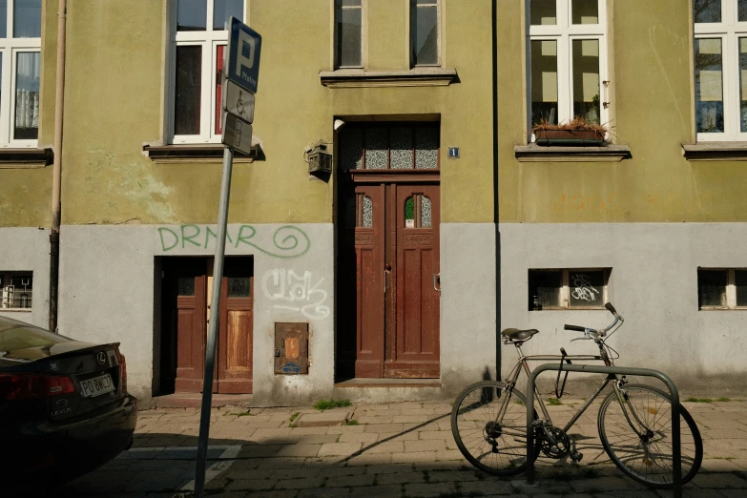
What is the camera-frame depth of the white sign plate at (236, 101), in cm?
435.9
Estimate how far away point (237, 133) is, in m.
4.344
